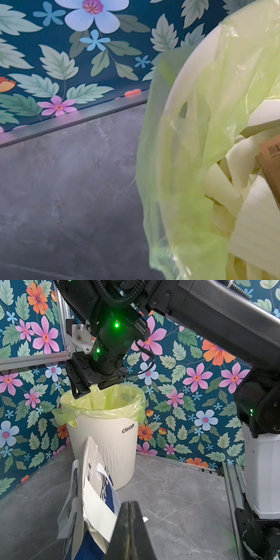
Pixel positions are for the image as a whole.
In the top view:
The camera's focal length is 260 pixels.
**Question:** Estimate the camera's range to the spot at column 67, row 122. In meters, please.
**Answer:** 0.535

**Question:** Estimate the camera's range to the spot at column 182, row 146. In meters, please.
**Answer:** 0.177

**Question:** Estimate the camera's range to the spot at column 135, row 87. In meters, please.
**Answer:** 0.509

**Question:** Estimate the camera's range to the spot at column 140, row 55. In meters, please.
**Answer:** 0.440

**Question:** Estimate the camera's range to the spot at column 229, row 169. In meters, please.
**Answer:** 0.304

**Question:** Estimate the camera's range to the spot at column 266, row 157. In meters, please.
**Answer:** 0.294

